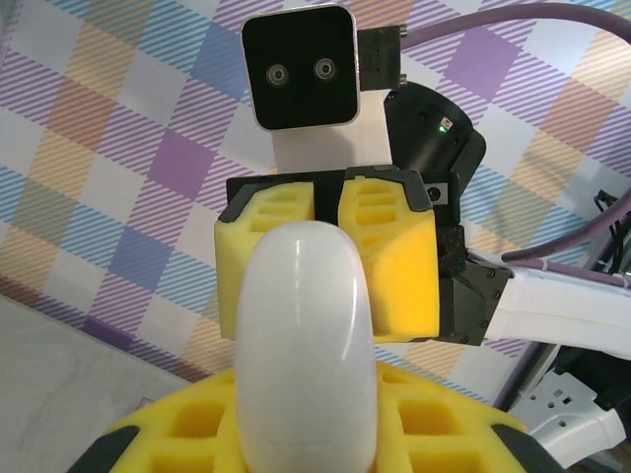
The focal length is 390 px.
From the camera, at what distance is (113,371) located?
553 millimetres

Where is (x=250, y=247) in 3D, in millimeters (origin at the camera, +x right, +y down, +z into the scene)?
(-14, 2, 94)

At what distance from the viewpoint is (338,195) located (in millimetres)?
154

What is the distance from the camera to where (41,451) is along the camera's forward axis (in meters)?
0.400

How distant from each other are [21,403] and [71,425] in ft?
0.201

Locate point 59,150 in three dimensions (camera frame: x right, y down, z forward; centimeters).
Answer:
(-40.6, -14.2, 62.2)

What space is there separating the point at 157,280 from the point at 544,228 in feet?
2.167

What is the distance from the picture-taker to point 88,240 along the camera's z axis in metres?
0.649

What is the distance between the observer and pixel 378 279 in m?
0.083

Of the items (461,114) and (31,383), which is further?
(31,383)

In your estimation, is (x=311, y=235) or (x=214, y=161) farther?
(x=214, y=161)

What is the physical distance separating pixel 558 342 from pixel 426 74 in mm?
451

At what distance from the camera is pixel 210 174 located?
0.629 metres

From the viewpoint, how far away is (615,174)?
2.057 ft

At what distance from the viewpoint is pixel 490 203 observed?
636 millimetres

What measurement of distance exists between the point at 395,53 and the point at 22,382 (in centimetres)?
55.3

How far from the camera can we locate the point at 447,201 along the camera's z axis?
0.162 m

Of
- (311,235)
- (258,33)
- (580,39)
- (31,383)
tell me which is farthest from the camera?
(580,39)

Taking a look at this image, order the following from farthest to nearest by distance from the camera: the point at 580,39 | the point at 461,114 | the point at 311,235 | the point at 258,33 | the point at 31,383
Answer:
the point at 580,39
the point at 31,383
the point at 461,114
the point at 258,33
the point at 311,235

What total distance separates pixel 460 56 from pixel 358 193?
582 mm

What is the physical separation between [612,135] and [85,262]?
0.895 m

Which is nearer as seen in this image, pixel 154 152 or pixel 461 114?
pixel 461 114

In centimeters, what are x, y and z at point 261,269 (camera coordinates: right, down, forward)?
(-0.8, 0.6, 6.8)
